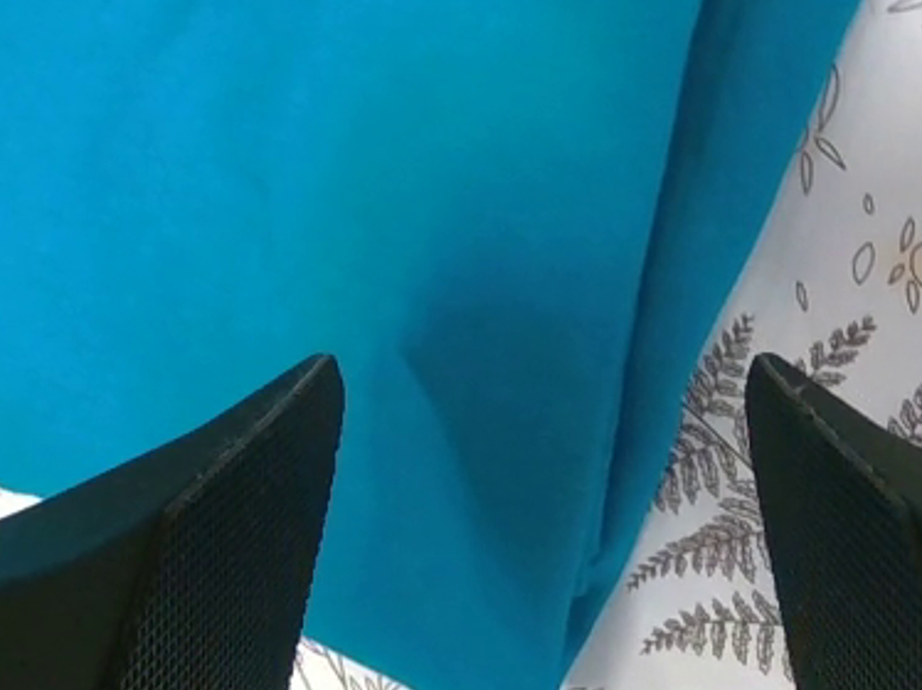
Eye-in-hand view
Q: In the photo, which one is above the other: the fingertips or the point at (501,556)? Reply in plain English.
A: The fingertips appear above the point at (501,556) in the photo.
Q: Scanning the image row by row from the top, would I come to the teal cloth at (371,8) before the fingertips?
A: Yes.
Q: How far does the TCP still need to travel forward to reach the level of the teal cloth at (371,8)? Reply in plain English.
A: In the pointing direction, the distance still to close between the jaws and the teal cloth is 0.062 m.
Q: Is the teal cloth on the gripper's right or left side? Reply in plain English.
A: To line up with the teal cloth, the gripper must shift left.
